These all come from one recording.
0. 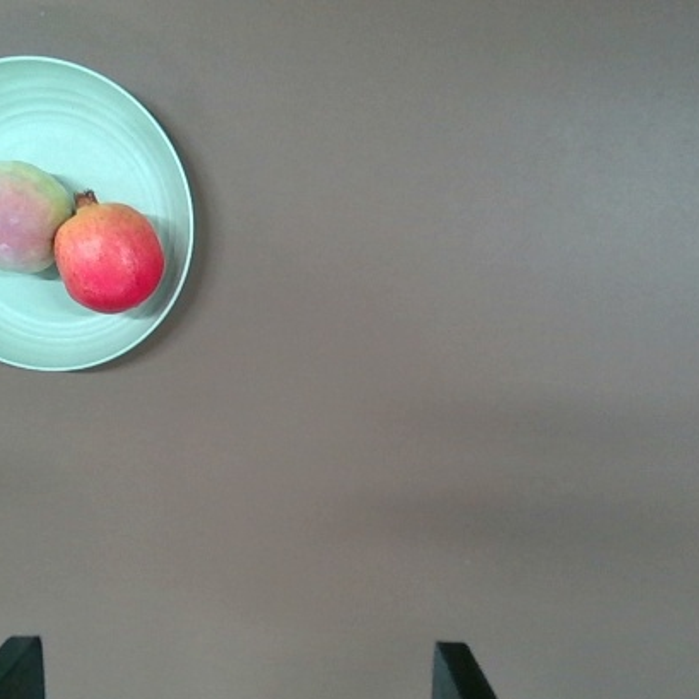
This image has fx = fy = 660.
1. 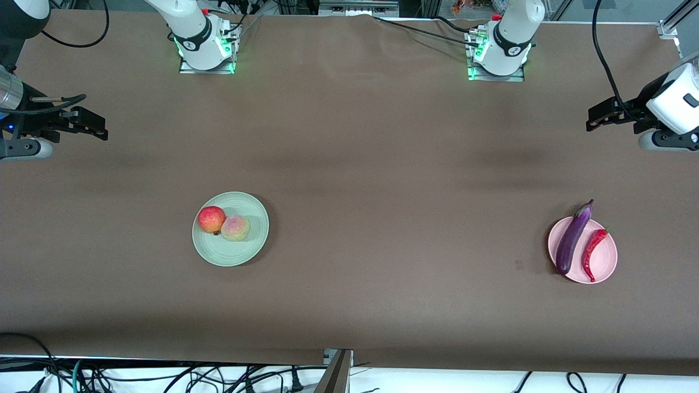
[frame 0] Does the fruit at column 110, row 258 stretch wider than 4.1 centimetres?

Yes

